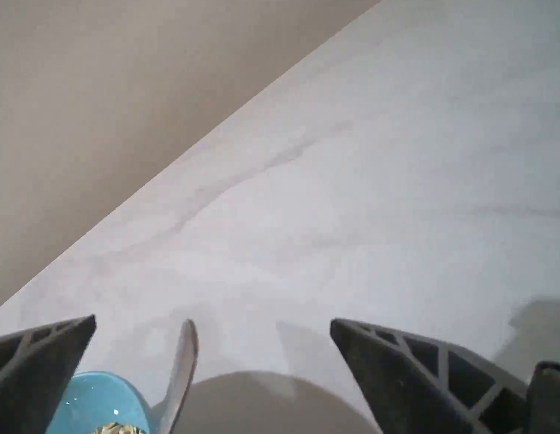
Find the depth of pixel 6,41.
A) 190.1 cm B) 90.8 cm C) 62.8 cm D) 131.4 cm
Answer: C) 62.8 cm
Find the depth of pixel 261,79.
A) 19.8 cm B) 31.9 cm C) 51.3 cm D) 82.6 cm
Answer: D) 82.6 cm
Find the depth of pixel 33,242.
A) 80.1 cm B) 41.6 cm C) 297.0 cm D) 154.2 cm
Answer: A) 80.1 cm
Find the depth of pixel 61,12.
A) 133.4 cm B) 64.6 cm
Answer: B) 64.6 cm
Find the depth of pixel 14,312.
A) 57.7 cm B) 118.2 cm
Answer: A) 57.7 cm
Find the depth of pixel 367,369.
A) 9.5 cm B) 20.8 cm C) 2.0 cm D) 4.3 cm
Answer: A) 9.5 cm
